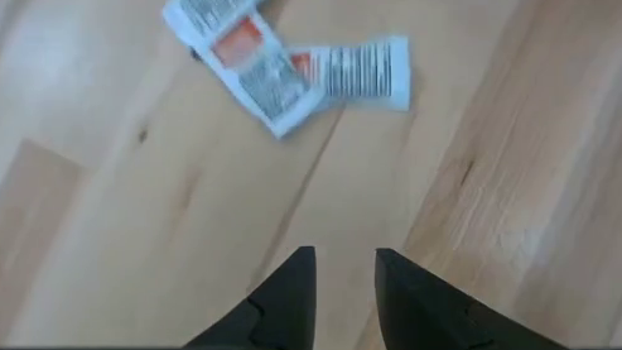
Up or down in image to aim the jaws at the white packet seen at 361,72 ... Up.
end effector approach offset of the white packet seen at 361,72 ... 7 cm.
the white packet seen at 361,72 lateral side relative to the gripper ... Right.
